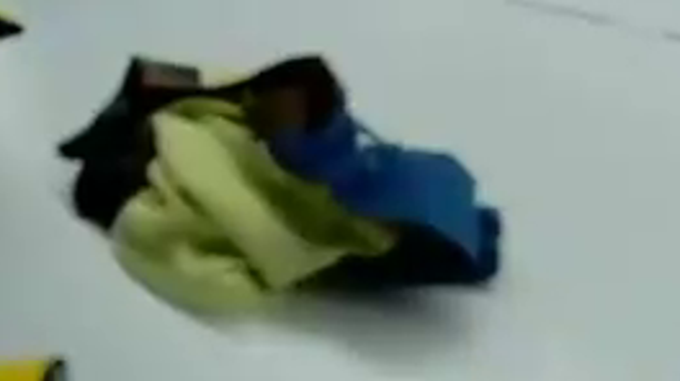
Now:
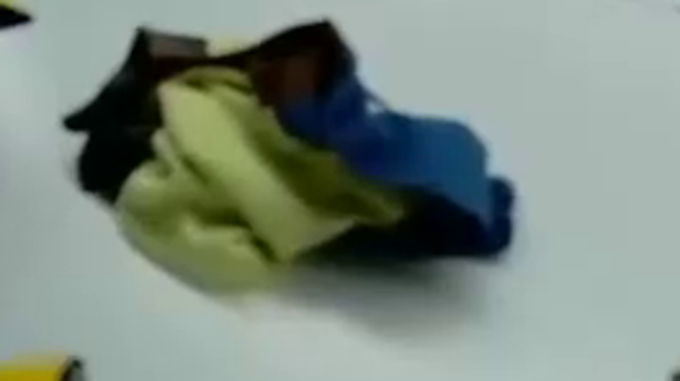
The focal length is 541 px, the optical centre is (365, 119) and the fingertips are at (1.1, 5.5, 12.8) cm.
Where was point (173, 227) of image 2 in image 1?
[168, 256]
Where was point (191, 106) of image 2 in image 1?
[185, 137]
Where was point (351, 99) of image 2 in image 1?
[342, 133]
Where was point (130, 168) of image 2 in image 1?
[125, 197]
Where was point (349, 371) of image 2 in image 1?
out of view
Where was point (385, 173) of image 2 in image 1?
[374, 205]
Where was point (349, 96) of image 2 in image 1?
[340, 130]
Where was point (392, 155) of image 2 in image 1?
[381, 188]
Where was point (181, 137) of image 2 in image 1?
[175, 167]
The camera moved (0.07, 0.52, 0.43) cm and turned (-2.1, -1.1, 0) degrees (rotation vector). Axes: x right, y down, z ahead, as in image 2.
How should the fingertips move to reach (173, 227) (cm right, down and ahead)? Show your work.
Same point in image 1: (168, 256)
Lens distortion: too large to triangulate
Depth by eye ≈ 25.2 cm
Right of the camera ≈ -9.5 cm
Down from the camera ≈ 5.4 cm
Offset = (right, down, depth) - fingertips = (-9.5, 5.4, 25.2) - (1.1, 5.5, 12.8) = (-10.6, -0.1, 12.4) cm
Between the fingers? no
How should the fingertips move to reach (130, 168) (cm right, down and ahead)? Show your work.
Same point in image 1: (125, 197)
Lens distortion: too large to triangulate
Depth by eye ≈ 29.2 cm
Right of the camera ≈ -13.7 cm
Down from the camera ≈ 2.9 cm
Offset = (right, down, depth) - fingertips = (-13.7, 2.9, 29.2) - (1.1, 5.5, 12.8) = (-14.8, -2.6, 16.4) cm
Between the fingers? no
